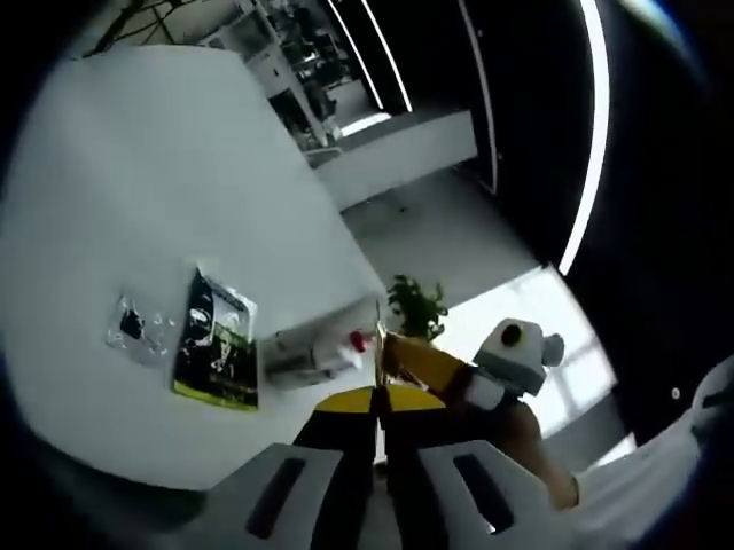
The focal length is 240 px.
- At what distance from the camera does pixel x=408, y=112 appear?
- 2.82 m
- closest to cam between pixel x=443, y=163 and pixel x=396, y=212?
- Pixel x=443, y=163
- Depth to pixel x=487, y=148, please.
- 2.87 m
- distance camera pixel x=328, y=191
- 3.03 m
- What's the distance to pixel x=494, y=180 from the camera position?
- 3.01 m
